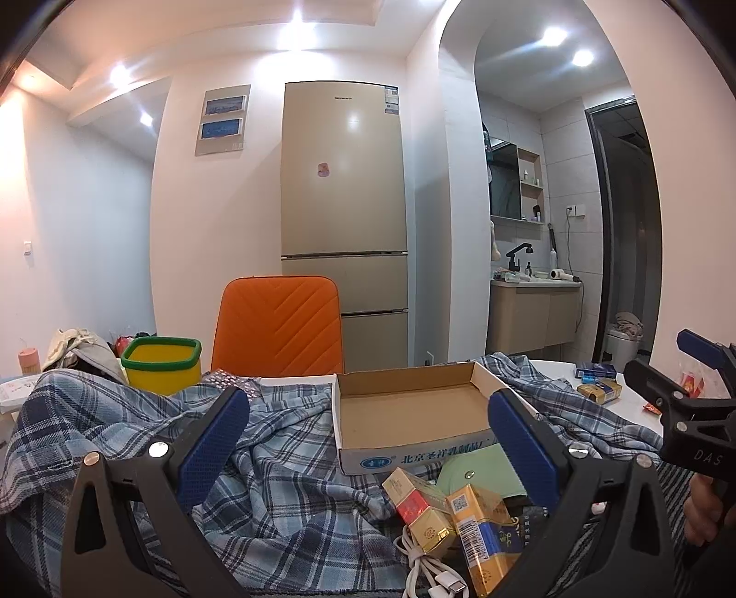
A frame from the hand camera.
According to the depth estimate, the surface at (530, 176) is 1.73m from the camera.
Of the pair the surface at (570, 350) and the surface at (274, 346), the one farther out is the surface at (570, 350).
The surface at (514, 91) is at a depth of 1.50m.
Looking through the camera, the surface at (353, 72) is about 1.39m away.
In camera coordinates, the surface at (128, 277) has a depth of 2.34m.
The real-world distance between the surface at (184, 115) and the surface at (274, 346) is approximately 1.71m.
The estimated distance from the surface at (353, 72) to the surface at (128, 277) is 3.03m.
